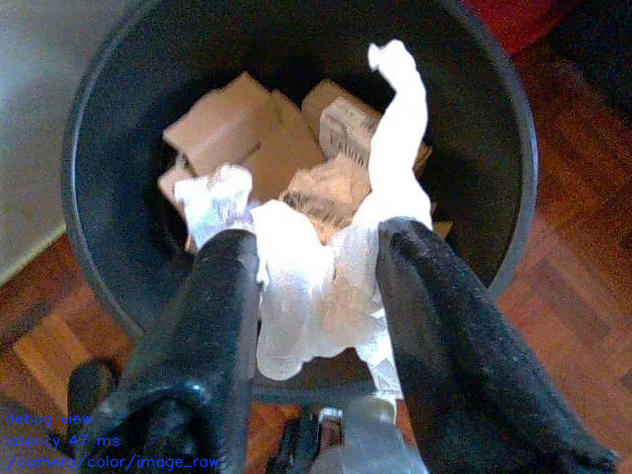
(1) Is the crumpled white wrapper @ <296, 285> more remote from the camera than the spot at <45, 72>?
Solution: nope
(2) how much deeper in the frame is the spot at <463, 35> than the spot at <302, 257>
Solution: 15.1 cm
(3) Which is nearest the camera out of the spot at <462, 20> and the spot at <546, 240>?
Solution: the spot at <462, 20>
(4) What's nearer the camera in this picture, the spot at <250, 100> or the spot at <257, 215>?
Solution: the spot at <257, 215>
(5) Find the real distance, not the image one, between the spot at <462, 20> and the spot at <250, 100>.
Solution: 18.0 cm
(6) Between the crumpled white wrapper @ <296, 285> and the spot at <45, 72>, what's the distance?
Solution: 35.2 cm
